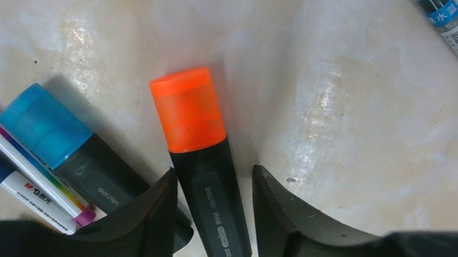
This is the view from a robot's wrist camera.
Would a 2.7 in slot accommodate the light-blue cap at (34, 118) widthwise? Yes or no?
Yes.
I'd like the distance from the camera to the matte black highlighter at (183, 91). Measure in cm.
12.1
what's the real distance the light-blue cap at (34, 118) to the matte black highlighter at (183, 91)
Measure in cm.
6.5
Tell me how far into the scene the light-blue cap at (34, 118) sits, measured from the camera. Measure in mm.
127
